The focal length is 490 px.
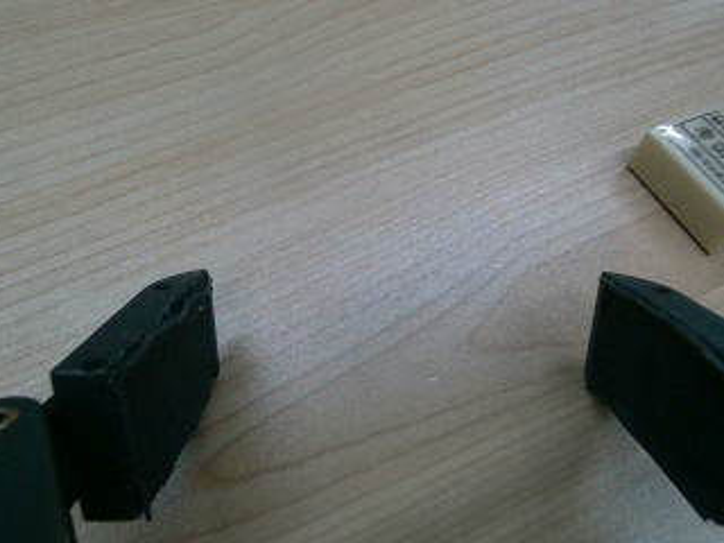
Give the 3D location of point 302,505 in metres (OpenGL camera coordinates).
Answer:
(-0.011, -0.043, -0.090)

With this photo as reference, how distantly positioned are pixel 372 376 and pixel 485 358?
0.080ft

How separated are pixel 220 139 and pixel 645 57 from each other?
13.0 cm

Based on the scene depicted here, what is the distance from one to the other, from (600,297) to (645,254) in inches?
1.68

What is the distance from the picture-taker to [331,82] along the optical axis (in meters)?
0.144

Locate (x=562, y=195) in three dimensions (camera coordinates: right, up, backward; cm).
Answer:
(5.1, 1.9, -12.5)

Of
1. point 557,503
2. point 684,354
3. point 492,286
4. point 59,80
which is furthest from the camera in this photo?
point 59,80

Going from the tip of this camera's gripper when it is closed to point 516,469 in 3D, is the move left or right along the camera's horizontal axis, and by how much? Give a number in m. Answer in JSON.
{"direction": "right", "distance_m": 0.022}

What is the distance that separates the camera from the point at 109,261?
11.4 cm

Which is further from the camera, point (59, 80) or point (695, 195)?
point (59, 80)

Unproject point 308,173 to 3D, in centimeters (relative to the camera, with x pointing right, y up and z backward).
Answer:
(-1.4, 2.6, -12.8)

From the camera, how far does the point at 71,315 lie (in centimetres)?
10.8

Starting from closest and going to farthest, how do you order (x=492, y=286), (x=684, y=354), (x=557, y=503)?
(x=684, y=354), (x=557, y=503), (x=492, y=286)

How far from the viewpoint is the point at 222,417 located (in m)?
0.098

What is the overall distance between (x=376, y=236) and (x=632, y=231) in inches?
2.45

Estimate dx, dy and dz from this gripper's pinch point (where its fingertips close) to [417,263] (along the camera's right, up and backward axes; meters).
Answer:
(0.005, 0.009, -0.001)

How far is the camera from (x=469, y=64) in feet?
0.488

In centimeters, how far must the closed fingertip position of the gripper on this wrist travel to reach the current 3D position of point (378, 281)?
0.6

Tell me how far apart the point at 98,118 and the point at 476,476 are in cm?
13.3

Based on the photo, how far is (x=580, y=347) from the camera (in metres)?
0.106

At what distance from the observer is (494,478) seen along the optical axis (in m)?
0.093

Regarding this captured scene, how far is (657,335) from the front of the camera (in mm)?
72

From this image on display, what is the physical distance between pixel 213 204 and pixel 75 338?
0.143 ft

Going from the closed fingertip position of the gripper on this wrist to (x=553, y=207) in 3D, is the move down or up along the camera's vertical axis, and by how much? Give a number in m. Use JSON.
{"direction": "up", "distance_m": 0.024}

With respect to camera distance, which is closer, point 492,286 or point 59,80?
point 492,286

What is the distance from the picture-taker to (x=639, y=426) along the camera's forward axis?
78mm
